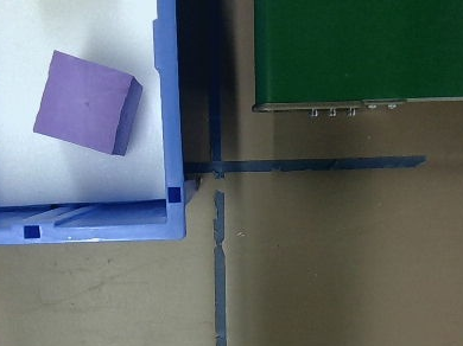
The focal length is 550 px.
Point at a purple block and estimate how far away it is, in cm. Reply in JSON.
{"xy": [86, 102], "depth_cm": 40.7}
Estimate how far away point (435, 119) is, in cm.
47.4
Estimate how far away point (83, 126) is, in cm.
41.0
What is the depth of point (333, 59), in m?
0.402
